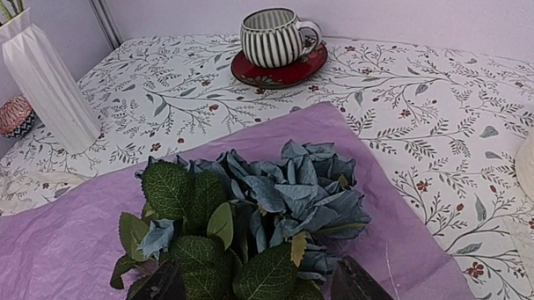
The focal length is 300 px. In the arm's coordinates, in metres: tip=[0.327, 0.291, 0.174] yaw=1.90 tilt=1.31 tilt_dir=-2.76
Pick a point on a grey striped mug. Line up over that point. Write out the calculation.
Grey striped mug: at (273, 38)
Spot straight below the gripper: below the image
Offset right in the image ≈ 0.012 m
Offset up in the image ≈ 0.361 m
Image right, in the arm's axes = (cos(yaw), sin(yaw)) = (cos(1.90), sin(1.90)) = (-0.323, 0.946)
Image up, in the arm's axes = (-sin(yaw), cos(yaw)) = (-0.946, -0.323)
Move = offset right × image right + offset up × image up = 0.012 × (-0.323, 0.946) + 0.361 × (-0.946, -0.323) = (-0.345, -0.105) m
New position = tip + move = (0.327, 0.291) + (-0.345, -0.105) = (-0.018, 0.186) m
Distance to move = √((-0.345)² + (-0.105)²) = 0.361 m
Lined up before the move (within 0.02 m)? 0.361 ≥ 0.02, so no
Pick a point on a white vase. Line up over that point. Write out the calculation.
White vase: at (42, 76)
Spot straight below the gripper: below the image
Offset right in the image ≈ -0.306 m
Offset up in the image ≈ 0.271 m
Image right, in the arm's axes = (cos(yaw), sin(yaw)) = (cos(1.90), sin(1.90)) = (-0.323, 0.946)
Image up, in the arm's axes = (-sin(yaw), cos(yaw)) = (-0.946, -0.323)
Move = offset right × image right + offset up × image up = -0.306 × (-0.323, 0.946) + 0.271 × (-0.946, -0.323) = (-0.158, -0.377) m
New position = tip + move = (0.327, 0.291) + (-0.158, -0.377) = (0.169, -0.086) m
Distance to move = √((-0.158)² + (-0.377)²) = 0.409 m
Lined up before the move (within 0.02 m)? 0.409 ≥ 0.02, so no
